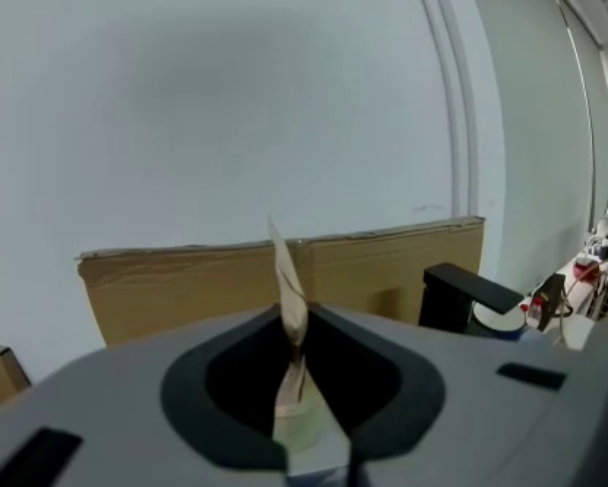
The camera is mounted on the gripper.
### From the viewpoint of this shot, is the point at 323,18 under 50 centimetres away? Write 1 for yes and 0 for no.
1

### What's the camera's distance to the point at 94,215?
Its depth is about 22.7 centimetres.

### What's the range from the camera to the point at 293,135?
Looks like 25.4 centimetres.

